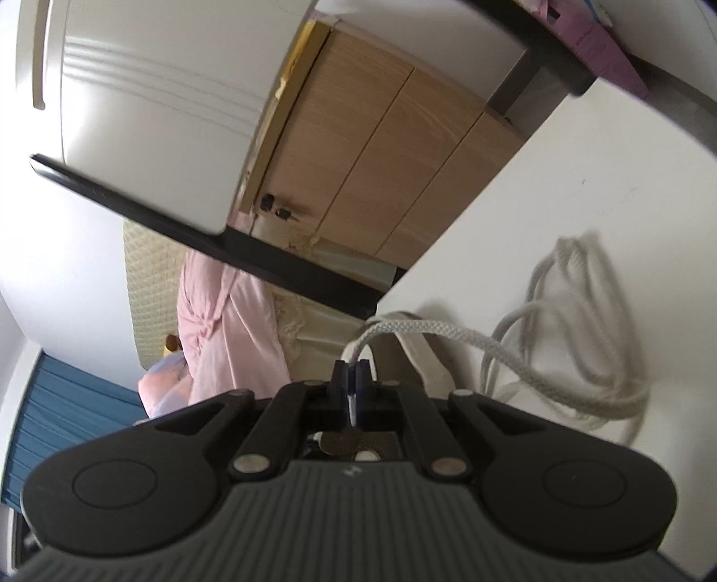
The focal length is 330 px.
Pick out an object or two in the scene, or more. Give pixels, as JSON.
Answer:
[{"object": "grey lace", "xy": [529, 345]}]

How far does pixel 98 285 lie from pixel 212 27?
1906 millimetres

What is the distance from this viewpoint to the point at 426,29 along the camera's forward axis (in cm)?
71.3

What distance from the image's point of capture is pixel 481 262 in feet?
0.745

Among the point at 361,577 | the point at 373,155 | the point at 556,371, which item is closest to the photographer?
the point at 361,577

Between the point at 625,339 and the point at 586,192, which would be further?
the point at 586,192

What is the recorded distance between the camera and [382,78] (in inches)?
18.11

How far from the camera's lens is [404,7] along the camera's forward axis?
0.667 metres

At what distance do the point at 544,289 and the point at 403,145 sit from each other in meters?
0.470

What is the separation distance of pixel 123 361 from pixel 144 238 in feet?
5.546

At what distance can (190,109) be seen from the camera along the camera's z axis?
0.224m

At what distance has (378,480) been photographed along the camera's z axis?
52 mm

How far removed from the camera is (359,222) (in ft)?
2.256

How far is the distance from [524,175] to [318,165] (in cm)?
44.7

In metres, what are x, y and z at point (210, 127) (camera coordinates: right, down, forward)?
(-0.114, -0.133, 0.236)

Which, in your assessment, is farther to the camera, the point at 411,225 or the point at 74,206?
the point at 74,206

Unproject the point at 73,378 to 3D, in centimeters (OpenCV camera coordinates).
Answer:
(-270.3, 87.2, 236.6)

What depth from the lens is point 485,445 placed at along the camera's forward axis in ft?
0.200
